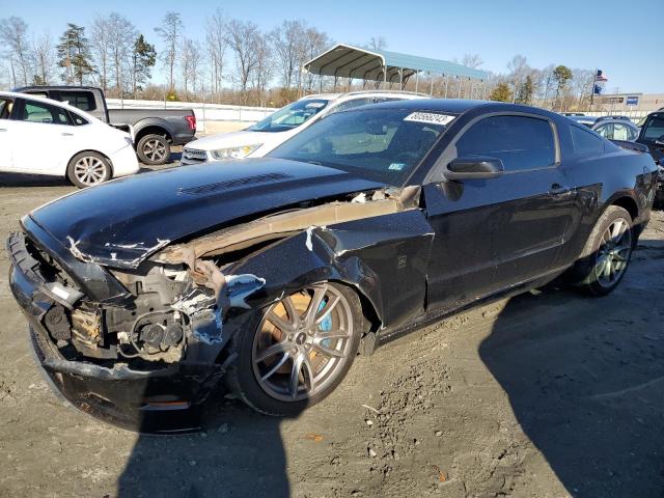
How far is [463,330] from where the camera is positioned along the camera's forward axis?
12.1 feet

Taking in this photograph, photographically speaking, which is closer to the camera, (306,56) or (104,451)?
(104,451)

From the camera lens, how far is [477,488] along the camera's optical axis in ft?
7.14

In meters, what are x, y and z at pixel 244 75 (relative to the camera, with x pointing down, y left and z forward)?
(-16.71, 8.43, 46.59)

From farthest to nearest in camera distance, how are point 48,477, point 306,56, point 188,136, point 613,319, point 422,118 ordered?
point 306,56 → point 188,136 → point 613,319 → point 422,118 → point 48,477

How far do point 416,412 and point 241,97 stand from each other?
46431 millimetres

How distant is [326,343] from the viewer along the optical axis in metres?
2.70

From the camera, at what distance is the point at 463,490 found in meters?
2.16

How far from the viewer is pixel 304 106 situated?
342 inches

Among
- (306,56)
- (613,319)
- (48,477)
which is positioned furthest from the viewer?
(306,56)

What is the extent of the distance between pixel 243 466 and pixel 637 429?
2098 mm

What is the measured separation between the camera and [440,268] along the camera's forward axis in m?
2.96

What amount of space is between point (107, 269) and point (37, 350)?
719 millimetres

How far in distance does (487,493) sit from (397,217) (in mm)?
1441

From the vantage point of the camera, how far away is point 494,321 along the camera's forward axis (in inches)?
152

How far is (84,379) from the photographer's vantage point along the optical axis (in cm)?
213

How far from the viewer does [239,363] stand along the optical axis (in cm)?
228

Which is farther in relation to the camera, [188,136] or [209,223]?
[188,136]

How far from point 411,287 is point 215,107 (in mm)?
27408

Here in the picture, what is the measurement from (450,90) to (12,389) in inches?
1274

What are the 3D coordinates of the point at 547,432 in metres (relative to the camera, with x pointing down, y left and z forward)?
(0.97, -1.14, 2.57)

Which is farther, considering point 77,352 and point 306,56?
point 306,56

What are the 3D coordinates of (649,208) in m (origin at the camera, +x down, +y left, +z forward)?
(-0.40, -3.11, 4.74)
